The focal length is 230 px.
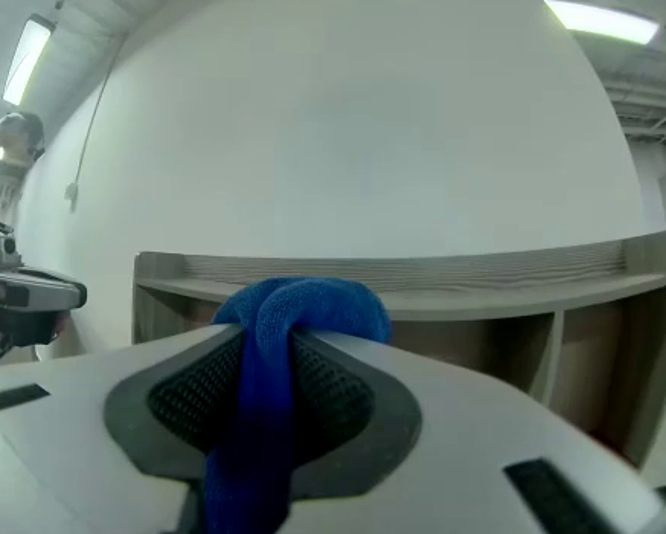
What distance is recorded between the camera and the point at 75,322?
636 millimetres

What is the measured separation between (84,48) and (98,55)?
0.438ft

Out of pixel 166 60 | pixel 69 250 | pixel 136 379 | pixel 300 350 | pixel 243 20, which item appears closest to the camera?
pixel 136 379

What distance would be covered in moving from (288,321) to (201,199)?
1.583 feet

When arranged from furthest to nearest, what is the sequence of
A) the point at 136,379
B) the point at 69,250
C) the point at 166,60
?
the point at 69,250, the point at 166,60, the point at 136,379

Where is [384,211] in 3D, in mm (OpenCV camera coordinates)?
(86, -88, 373)

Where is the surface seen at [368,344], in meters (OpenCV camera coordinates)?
(0.015, 0.032, 0.099)

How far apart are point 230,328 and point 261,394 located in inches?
1.51

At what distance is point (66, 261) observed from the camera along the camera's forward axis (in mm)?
662

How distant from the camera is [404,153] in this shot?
0.36m

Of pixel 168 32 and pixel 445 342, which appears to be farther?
pixel 168 32

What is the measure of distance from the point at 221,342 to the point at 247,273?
34.6cm

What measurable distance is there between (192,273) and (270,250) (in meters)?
0.19

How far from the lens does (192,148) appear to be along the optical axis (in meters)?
0.47

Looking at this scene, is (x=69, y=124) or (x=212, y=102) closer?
(x=212, y=102)

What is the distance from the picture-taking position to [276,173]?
41.3 cm

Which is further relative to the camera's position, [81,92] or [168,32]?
[81,92]

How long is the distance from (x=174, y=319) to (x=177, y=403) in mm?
478

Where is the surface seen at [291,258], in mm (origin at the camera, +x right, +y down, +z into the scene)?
(-71, -14, 398)

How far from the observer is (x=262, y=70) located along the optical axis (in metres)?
0.42

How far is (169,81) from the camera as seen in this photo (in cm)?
49.5

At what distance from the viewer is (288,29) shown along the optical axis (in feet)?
1.30

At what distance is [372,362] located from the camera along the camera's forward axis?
0.08 meters
